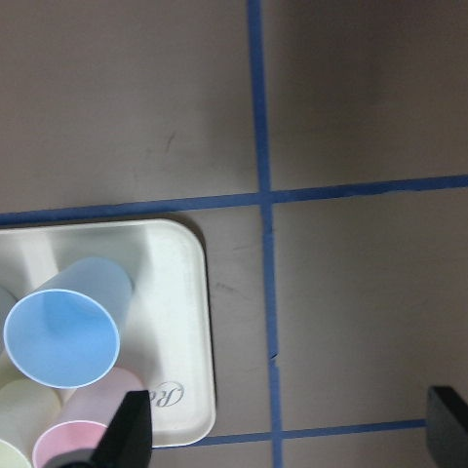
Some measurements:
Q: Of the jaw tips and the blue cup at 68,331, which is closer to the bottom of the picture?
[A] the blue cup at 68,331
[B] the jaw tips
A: [B] the jaw tips
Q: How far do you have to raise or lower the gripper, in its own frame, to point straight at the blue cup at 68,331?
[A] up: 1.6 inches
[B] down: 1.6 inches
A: [B] down: 1.6 inches
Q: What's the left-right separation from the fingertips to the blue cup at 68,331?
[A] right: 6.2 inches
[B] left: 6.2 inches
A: [B] left: 6.2 inches
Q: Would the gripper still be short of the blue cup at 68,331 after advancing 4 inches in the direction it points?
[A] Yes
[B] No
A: [A] Yes
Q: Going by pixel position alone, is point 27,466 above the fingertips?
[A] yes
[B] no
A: [B] no
